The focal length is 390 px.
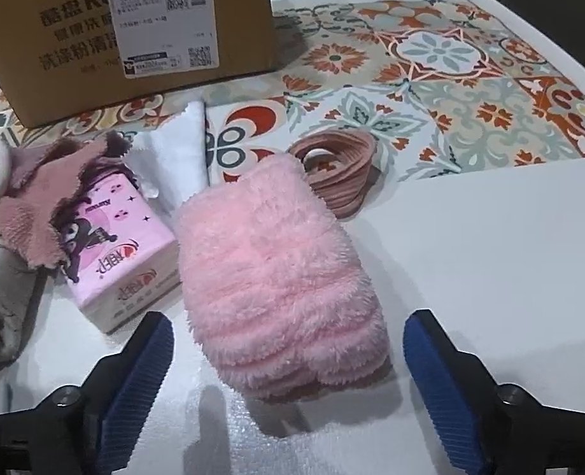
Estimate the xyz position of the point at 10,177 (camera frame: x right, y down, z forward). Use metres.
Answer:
(-0.175, -0.034, 0.196)

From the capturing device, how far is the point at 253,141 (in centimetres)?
22.7

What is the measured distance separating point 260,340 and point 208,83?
234 millimetres

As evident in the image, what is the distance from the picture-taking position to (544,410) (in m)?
0.066

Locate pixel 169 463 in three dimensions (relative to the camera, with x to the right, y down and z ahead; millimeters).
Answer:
(-44, 84, 122)

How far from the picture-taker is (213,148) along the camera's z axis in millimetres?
227

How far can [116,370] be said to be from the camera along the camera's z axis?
0.277 feet

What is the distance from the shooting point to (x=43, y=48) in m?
0.222

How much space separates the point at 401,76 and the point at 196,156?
15.8 centimetres

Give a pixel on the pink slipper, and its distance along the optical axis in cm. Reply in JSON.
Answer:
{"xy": [274, 282], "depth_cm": 10.5}

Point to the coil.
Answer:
(338, 167)

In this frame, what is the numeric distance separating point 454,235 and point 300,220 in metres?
0.096

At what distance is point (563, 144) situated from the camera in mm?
203

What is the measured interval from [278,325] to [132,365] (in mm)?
40

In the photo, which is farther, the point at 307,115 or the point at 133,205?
the point at 307,115

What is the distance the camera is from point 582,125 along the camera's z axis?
0.214 m

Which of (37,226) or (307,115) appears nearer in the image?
(37,226)

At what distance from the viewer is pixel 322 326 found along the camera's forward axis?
0.102m

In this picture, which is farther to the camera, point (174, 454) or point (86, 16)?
point (86, 16)
